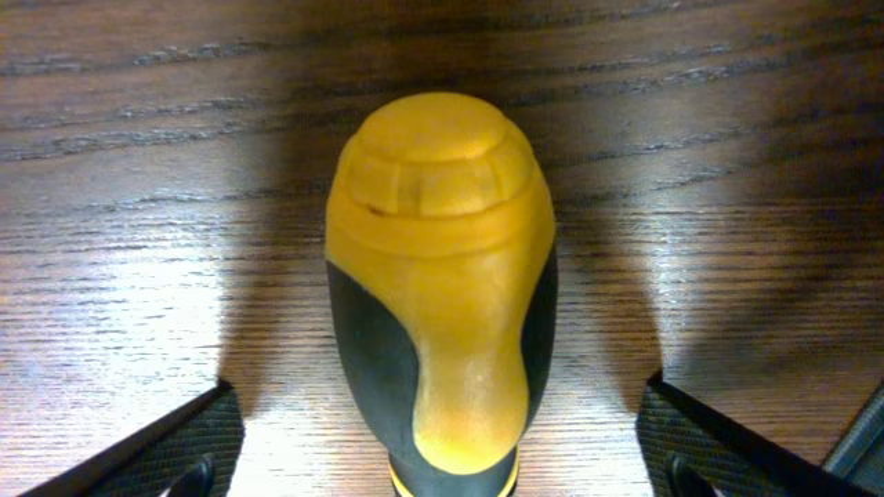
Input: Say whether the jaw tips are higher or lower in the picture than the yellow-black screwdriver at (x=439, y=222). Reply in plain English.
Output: In the picture, the jaw tips appear lower than the yellow-black screwdriver at (x=439, y=222).
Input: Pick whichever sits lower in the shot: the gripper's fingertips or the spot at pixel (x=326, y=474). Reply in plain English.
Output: In the shot, the spot at pixel (x=326, y=474) appears lower than the gripper's fingertips.
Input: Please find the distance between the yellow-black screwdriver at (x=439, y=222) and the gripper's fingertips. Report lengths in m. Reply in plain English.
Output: From the fingertips, the distance to the yellow-black screwdriver at (x=439, y=222) comes to 0.058 meters.
